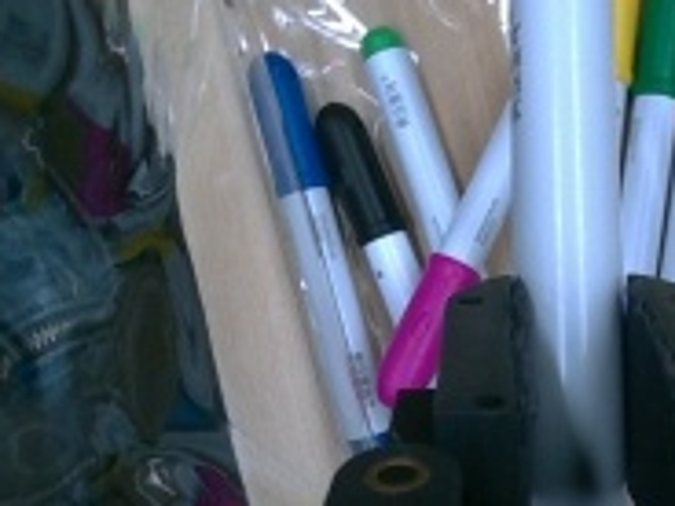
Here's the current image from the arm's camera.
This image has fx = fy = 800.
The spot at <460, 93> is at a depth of 267 millimeters.
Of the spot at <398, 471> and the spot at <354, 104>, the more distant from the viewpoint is the spot at <354, 104>.
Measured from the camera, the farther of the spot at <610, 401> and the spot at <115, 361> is the spot at <115, 361>.
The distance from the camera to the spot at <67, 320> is 314 millimeters.
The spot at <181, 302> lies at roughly 287 millimeters from the camera.
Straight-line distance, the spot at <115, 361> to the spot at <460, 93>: 155 millimeters.
